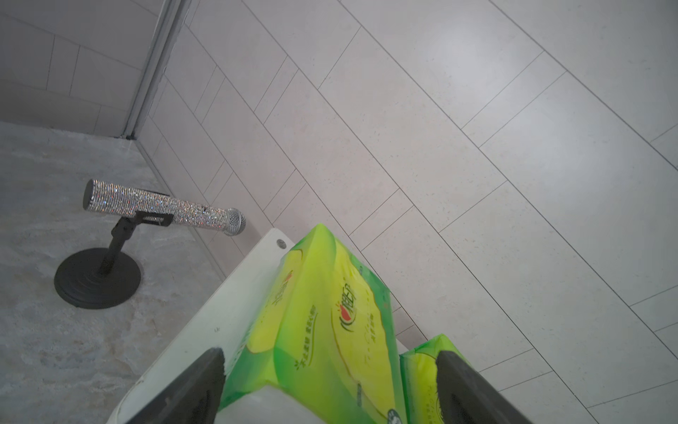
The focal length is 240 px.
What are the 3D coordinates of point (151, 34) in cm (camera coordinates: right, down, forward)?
(-44.6, -44.6, 59.7)

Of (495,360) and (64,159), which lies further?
(64,159)

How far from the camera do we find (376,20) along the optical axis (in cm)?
39.6

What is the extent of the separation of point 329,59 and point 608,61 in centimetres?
38.3

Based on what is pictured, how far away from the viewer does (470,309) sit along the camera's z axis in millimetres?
395

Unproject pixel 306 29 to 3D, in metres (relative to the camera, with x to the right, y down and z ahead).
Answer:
(-0.043, -0.347, 0.454)

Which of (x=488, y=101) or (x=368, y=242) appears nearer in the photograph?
(x=488, y=101)

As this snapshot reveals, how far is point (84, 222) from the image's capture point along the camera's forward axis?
480 millimetres

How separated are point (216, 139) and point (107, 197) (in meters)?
0.33

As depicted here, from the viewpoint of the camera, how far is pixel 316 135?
473mm

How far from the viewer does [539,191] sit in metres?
0.33

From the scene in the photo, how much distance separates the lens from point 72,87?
573 mm

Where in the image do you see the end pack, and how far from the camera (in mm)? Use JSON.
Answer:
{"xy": [322, 312], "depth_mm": 139}

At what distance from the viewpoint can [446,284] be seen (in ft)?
1.33

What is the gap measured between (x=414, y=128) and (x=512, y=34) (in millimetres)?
159

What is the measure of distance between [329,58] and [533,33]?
30.2 centimetres

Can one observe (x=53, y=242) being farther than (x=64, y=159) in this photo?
No

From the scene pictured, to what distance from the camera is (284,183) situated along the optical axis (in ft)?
1.72
